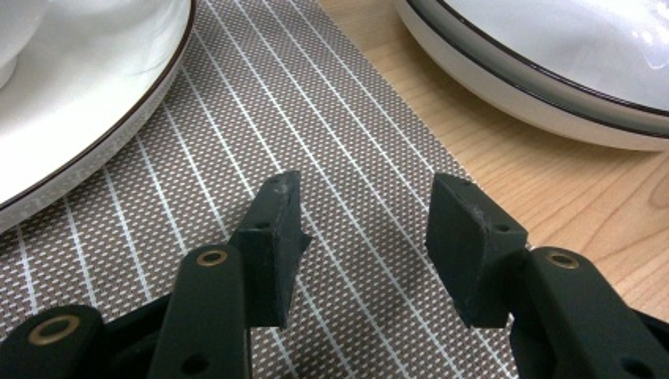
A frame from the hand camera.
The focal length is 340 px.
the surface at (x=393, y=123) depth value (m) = 0.140
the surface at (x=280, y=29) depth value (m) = 0.161
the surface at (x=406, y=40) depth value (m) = 0.170
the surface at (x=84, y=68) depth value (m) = 0.124
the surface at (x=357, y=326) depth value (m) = 0.097
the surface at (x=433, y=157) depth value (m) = 0.133
